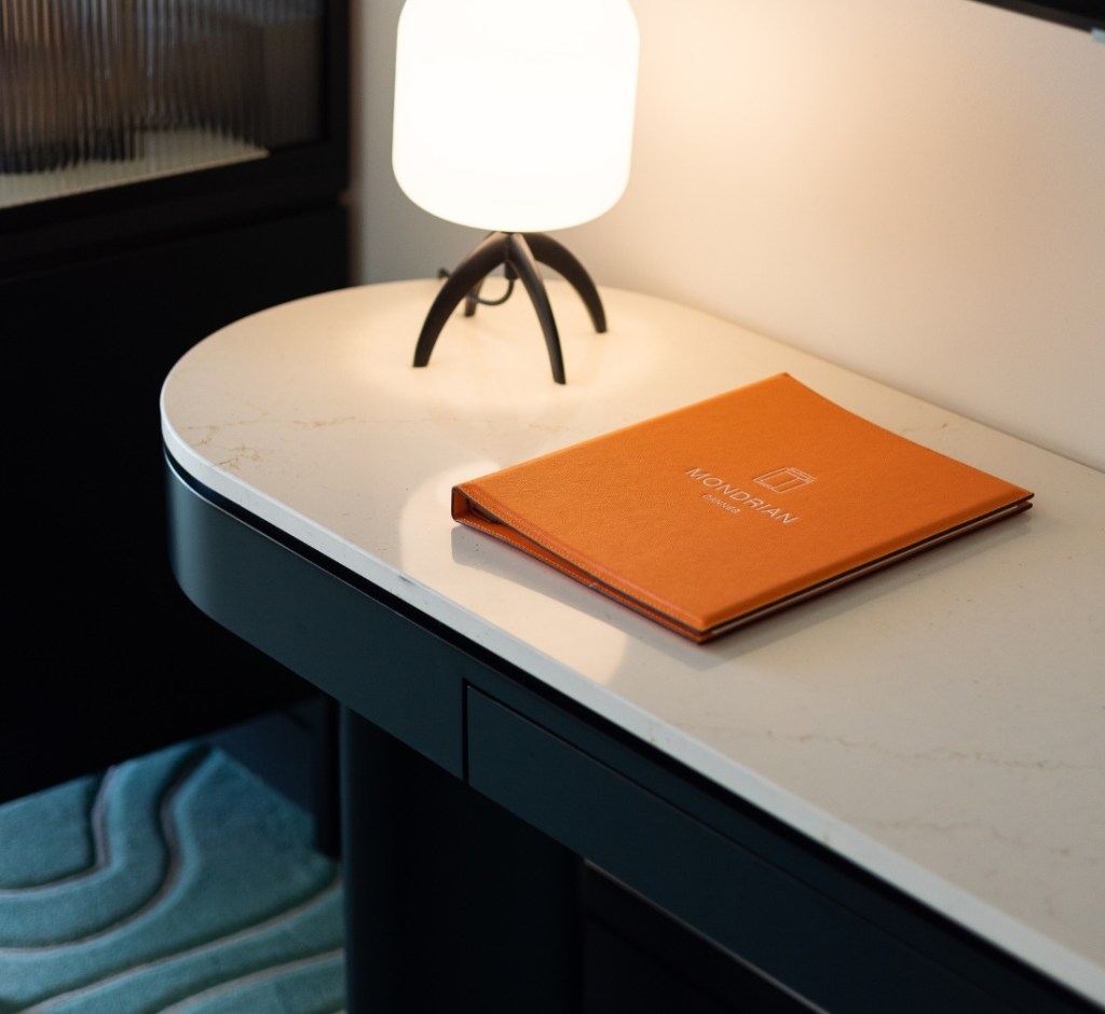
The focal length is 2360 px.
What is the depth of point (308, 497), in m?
1.534
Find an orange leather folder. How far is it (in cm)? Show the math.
Location: (735, 506)
Edge pixels: (456, 519), (1026, 493)
Size in the image = sqrt((1026 - 456)**2 + (519 - 493)**2) = 571 px
True size ~ 36.7 cm
Depth = focal length * true size / size in the image = 2360 * 36.7 / 571 = 151.7 cm
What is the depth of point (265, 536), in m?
1.551
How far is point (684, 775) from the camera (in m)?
1.339
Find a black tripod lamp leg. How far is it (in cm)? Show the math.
Location: (537, 297)
Edge pixels: (513, 232), (565, 381)
Size in the image = sqrt((565 - 513)**2 + (381 - 232)**2) = 158 px
True size ~ 11.7 cm
Depth = focal length * true size / size in the image = 2360 * 11.7 / 158 = 174.8 cm
